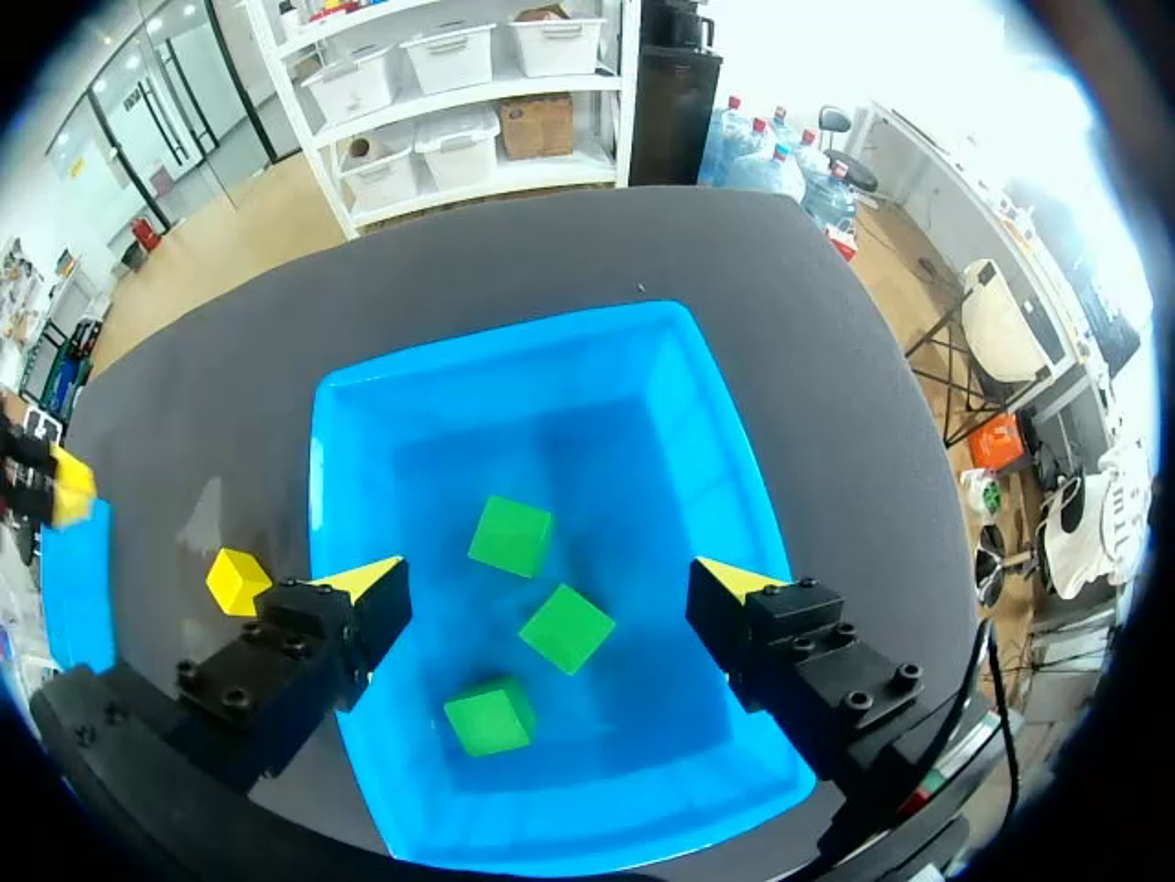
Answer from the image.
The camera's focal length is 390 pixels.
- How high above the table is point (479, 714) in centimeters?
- 3.8 centimetres
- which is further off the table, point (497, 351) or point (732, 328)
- Point (497, 351)
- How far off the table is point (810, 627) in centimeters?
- 11.6 centimetres
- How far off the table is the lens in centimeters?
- 19.9 centimetres
